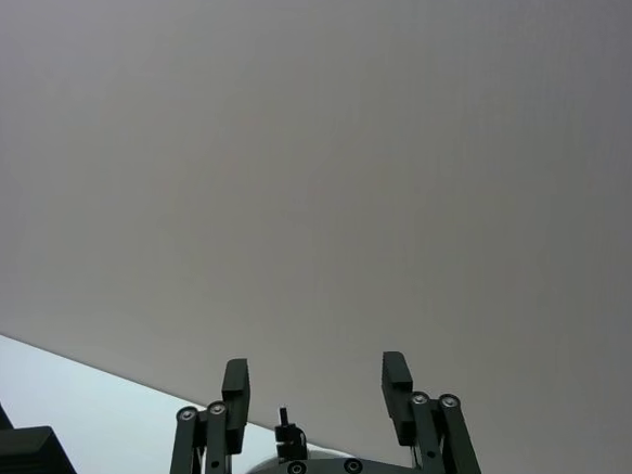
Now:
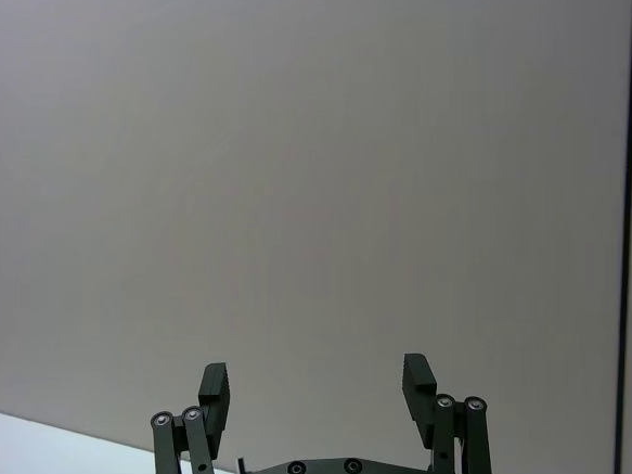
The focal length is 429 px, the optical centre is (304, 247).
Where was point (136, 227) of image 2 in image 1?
[163, 149]
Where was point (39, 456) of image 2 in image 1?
[46, 384]
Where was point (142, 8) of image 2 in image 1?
out of view
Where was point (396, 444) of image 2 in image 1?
hidden
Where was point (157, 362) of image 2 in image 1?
[175, 300]
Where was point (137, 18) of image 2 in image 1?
out of view
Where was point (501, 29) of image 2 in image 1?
out of view
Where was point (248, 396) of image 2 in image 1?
[271, 344]
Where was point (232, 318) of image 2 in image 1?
[262, 257]
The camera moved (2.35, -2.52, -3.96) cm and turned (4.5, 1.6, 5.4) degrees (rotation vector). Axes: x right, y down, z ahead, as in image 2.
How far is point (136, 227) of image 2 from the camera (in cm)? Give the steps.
Match in image 1: (163, 149)
Lens distortion: small
Without the rotation = (163, 149) rotated by (-4.5, -1.6, -5.4) degrees = (145, 197)
Parallax in y = 197 - 227 = -30 px
Pixels from centre = 197 - 247 = -50 px
Depth = (focal length · move down - pixels from centre · move ahead) / parallax = (429 · (-2.52) - (-50) · (-3.96)) / (-30) = (-1081.08 - 198) / (-30) = -1279.08 / (-30) = 42.6 cm
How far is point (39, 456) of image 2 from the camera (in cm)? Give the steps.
Match in image 1: (46, 384)
Lens distortion: small
Without the rotation = (46, 384) rotated by (-4.5, -1.6, -5.4) degrees = (37, 451)
Parallax in y = 451 - 456 = -5 px, too small to triangulate
Estimated depth ≈ 50.4 cm
